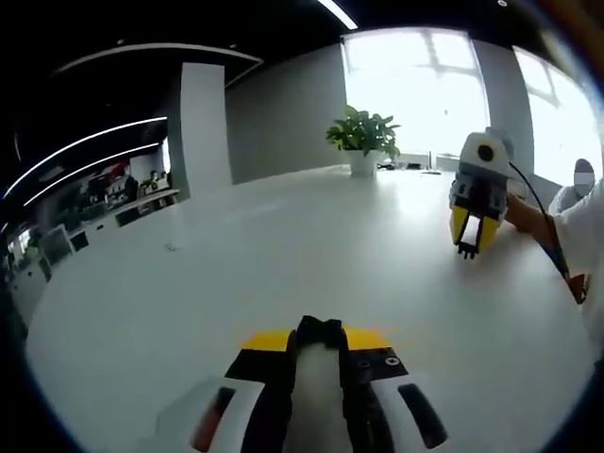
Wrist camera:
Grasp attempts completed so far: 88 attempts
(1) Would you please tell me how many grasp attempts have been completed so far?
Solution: 88 attempts
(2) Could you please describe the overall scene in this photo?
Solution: A wide-angle view looks across a large, mostly bare white table in an indoor space with a dark ceiling and bright windows. A gripper with black and yellow parts reaches in from the bottom, and a similar-looking device is held at the right. A leafy green plant in a white pot stands toward the far end of the table.
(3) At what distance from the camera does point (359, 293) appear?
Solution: 6.2 inches
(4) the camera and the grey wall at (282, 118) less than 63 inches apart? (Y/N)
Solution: N
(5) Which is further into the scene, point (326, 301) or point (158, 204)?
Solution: Point (158, 204)
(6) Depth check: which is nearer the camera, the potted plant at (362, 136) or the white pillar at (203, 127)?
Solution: The potted plant
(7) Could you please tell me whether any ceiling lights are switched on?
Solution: Yes, some long strip lights on the ceiling are glowing.
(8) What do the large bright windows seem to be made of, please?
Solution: They seem to be made of glass panes set in frames.
